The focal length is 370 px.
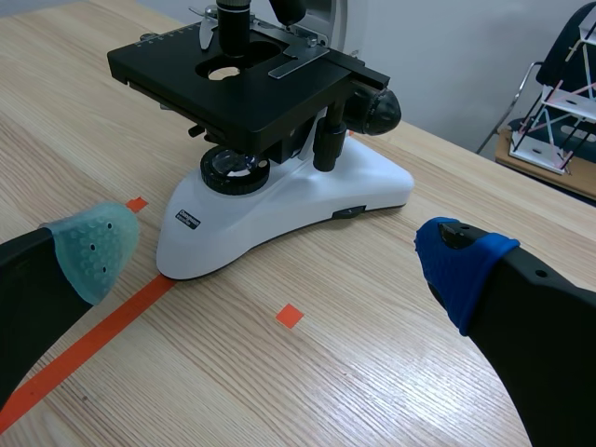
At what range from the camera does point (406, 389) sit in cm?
30.6

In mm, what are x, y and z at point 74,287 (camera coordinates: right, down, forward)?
(-59, 17, 92)

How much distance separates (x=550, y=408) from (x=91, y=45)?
790 millimetres

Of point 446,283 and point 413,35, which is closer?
point 446,283

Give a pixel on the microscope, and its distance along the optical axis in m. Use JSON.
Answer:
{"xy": [280, 206], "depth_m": 0.357}

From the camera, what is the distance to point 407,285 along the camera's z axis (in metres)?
0.378

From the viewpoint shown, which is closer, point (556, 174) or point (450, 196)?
point (450, 196)

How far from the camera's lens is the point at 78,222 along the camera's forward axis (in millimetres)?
93

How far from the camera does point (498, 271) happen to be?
8.5cm

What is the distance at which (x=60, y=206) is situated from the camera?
0.392 metres

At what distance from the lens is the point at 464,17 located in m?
1.154

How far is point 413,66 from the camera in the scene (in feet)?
4.268

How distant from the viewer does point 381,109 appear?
1.140 ft

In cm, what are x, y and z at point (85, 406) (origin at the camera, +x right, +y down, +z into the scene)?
(-16.4, 13.8, 26.9)

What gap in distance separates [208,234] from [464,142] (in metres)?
1.361

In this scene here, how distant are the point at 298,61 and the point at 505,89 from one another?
1.261 metres

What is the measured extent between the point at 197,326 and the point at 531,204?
1.491 ft

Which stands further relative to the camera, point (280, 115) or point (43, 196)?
point (43, 196)
